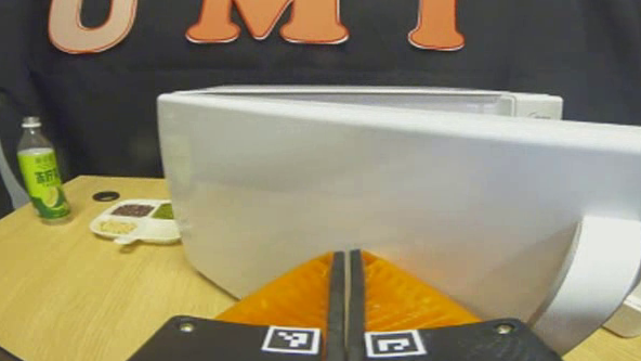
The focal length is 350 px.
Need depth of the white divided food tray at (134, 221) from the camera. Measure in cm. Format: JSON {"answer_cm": 51.1}
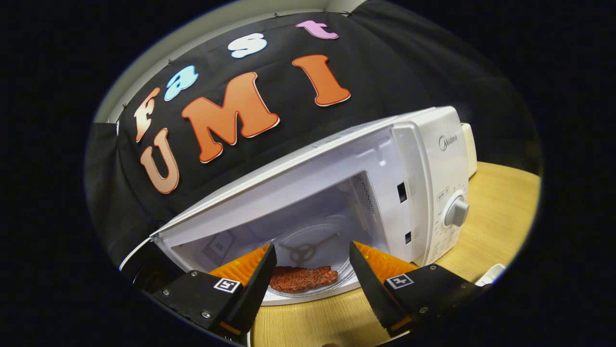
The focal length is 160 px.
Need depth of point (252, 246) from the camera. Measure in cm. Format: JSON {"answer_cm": 33.7}
